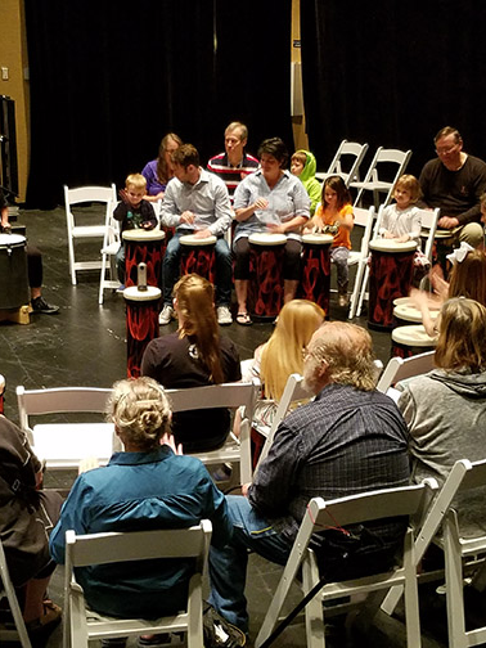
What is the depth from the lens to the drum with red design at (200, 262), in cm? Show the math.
Edge pixels: (214, 236), (214, 284)
True span across the line of sight: about 31.8 cm
Span in pixels = 284 - 236 = 48 px
Focal length: about 1010 px
Distance = focal length * true span / span in pixels = 1010 * 31.8 / 48 = 669.1 cm
